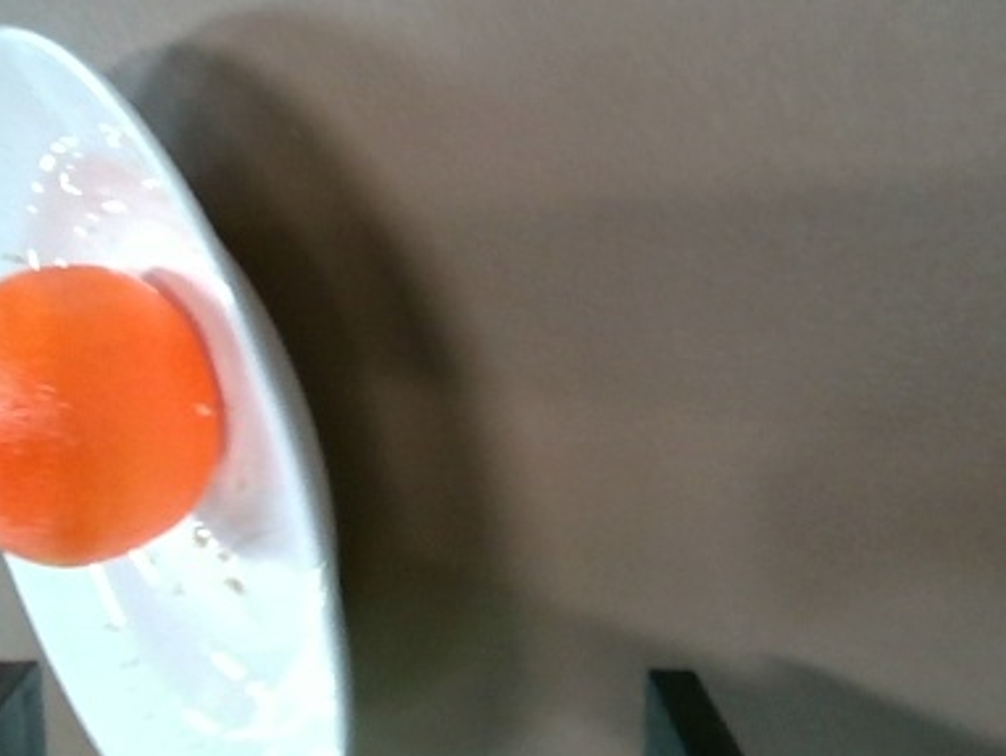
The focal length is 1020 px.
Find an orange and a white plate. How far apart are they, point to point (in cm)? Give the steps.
Orange: pixel (77, 393), depth ~ 22.7 cm
White plate: pixel (193, 646), depth ~ 28.8 cm
Gap in the image plane ~ 7.7 cm
Depth gap = 28.8 - 22.7 = 6.1 cm
Straight-line distance = sqrt(gap in the image plane**2 + depth gap**2) = sqrt(7.7**2 + 6.1**2) = 9.8 cm
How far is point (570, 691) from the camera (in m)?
0.190
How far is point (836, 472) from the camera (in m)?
0.136
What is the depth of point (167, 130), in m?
0.259
